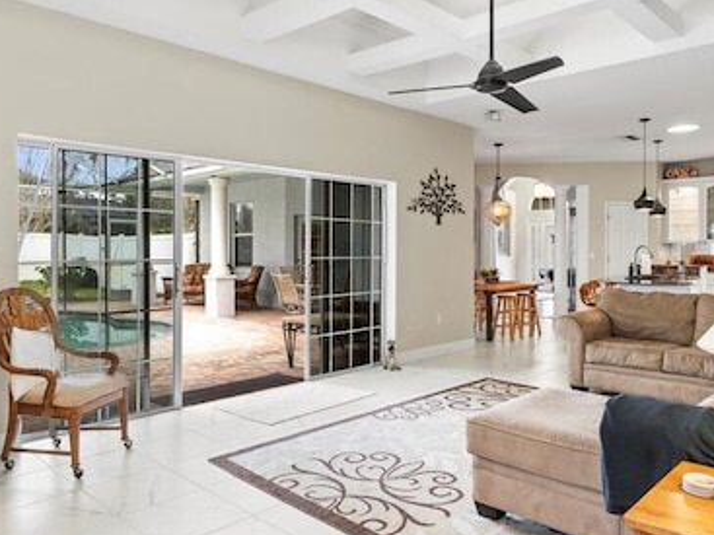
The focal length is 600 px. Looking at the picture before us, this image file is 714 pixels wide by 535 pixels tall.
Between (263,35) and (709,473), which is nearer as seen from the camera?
(709,473)

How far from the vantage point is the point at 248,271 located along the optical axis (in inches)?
485

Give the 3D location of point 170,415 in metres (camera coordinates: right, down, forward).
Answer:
(-1.43, 1.13, 4.71)

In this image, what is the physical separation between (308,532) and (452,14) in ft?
12.6

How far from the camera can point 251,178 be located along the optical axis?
11.9 m

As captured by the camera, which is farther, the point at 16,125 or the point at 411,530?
the point at 16,125

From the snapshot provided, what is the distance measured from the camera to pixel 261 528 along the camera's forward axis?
2.83 m

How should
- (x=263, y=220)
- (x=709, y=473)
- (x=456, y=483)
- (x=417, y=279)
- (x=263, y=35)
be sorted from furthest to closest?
(x=263, y=220), (x=417, y=279), (x=263, y=35), (x=456, y=483), (x=709, y=473)

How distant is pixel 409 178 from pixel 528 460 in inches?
174

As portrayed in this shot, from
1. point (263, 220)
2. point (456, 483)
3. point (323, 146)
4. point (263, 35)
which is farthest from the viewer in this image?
point (263, 220)

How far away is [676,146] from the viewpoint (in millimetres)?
9032

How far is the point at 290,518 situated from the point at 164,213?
267 centimetres

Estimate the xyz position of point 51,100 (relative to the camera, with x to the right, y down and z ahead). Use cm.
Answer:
(-200, -111, 399)

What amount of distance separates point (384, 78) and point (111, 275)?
3111 mm

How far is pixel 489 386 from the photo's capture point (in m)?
5.53

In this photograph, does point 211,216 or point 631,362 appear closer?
point 631,362

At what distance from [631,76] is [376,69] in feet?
7.46

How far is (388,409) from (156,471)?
1877 millimetres

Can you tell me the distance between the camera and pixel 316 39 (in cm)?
517

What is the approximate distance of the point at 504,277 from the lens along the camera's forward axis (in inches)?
511

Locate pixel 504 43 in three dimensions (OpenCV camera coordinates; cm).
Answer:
(127, -192, 506)

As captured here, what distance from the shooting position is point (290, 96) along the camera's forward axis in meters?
5.45

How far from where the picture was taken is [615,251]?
34.3ft
